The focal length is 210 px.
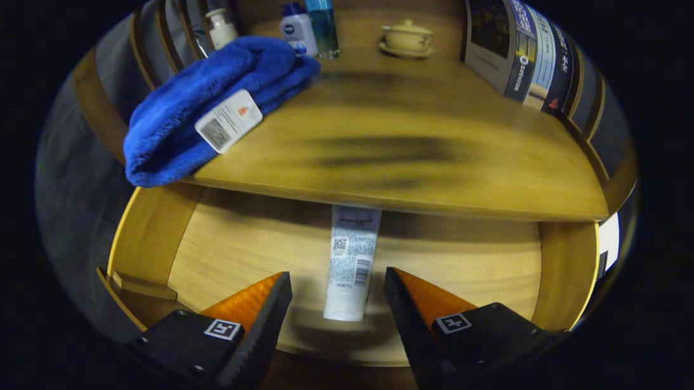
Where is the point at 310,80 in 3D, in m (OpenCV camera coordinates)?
(-0.041, -0.153, 0.205)

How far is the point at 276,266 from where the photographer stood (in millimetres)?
207

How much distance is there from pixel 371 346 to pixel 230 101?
28.1 centimetres

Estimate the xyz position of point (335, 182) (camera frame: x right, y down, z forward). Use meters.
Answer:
(-0.006, -0.008, 0.114)

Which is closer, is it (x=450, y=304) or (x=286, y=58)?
(x=450, y=304)

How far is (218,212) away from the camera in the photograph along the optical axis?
0.821 ft

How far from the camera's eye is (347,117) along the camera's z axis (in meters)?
0.15

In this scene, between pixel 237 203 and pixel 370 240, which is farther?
pixel 237 203

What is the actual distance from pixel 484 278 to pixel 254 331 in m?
0.23

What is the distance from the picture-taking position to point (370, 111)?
15.4 cm

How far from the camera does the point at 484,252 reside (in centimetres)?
19.4

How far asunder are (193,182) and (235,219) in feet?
0.39

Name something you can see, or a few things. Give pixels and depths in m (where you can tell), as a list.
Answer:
- white tube (350,267)
- blue towel (202,103): 0.103 m
- open drawer (152,243)
- countertop (405,148): 0.126 m

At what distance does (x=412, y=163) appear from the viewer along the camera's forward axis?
118 millimetres

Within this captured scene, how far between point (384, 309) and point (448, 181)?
0.515ft

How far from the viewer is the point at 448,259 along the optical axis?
19.6 cm

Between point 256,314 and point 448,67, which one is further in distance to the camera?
point 448,67

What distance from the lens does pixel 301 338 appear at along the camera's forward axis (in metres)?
0.16
